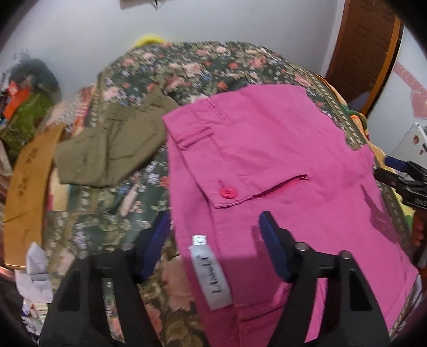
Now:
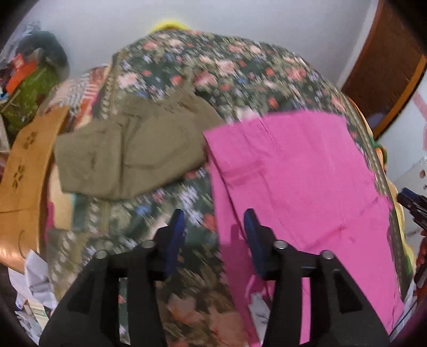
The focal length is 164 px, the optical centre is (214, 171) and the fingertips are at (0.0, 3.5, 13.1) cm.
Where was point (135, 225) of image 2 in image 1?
[117, 202]
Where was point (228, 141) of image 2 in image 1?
[180, 119]
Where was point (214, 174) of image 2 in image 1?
[170, 144]
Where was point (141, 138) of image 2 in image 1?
[122, 135]
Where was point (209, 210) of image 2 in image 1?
[165, 171]
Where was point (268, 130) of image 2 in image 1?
[214, 105]
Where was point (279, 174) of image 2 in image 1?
[226, 135]
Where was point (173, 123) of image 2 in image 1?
[146, 120]
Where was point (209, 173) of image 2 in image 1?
[167, 146]
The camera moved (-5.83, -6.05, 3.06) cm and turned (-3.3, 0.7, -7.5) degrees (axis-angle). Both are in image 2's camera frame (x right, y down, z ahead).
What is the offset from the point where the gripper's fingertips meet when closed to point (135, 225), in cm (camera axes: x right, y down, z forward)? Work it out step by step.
Same point in image 1: (117, 202)
Lens distortion: too large to triangulate
Depth ≈ 21.2 cm
Right of the camera ≈ -11.5 cm
Down from the camera ≈ 7.9 cm
Offset = (right, down, depth) - fingertips = (-11.5, 7.9, 21.2) - (0.0, 3.5, 13.1) = (-11.5, 4.4, 8.1) cm
Between the fingers? no
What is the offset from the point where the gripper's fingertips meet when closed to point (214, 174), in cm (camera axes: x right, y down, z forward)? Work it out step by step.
Same point in image 1: (170, 144)
Lens distortion: small
With the camera's turn undone = (170, 144) rotated by (3.3, -0.7, 7.5) degrees = (172, 128)
Disparity in y = 128 - 174 = -46 px
Pixels from centre = 128 - 171 = -43 px
Depth = (focal length × move down - pixels from centre × move ahead) / disparity = (164 × (-6.05) - (-43) × 3.06) / (-46) = (-992.2 - (-131.58)) / (-46) = -860.62 / (-46) = 18.7 cm
Right of the camera = (x - centre x) × depth / focal length = (214 - 214) × 18.7 / 164 = 0.0 cm
Down from the camera = (y - centre y) × depth / focal length = (174 - 171) × 18.7 / 164 = 0.3 cm
Offset = (right, down, depth) - fingertips = (0.0, 0.3, 18.7) - (0.0, 3.5, 13.1) = (0.0, -3.2, 5.6) cm
Between the fingers? no
